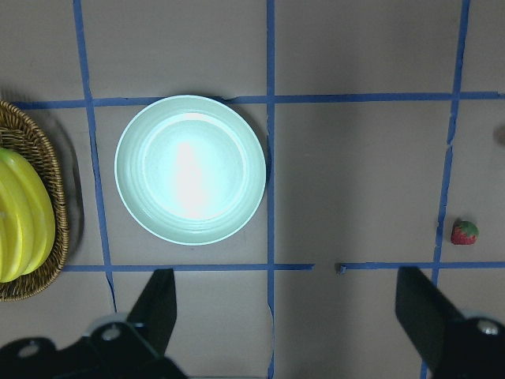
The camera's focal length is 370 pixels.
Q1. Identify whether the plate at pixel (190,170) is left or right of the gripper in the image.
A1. left

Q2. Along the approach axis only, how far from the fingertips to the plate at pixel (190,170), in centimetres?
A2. 33.7 centimetres

